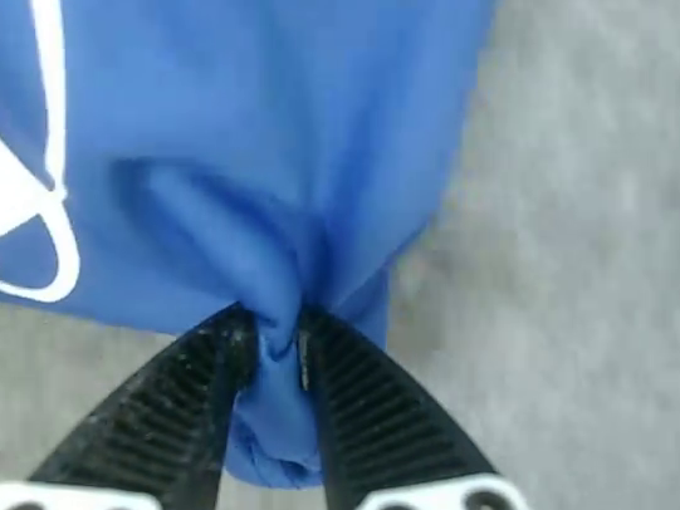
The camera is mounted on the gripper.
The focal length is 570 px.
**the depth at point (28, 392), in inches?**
6.9 inches

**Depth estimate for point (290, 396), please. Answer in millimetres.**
131 millimetres

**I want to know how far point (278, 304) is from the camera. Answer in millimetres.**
130 millimetres

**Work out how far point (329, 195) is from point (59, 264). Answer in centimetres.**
7.3 centimetres

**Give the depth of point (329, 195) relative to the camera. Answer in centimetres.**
13.6 centimetres

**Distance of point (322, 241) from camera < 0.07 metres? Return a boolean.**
false

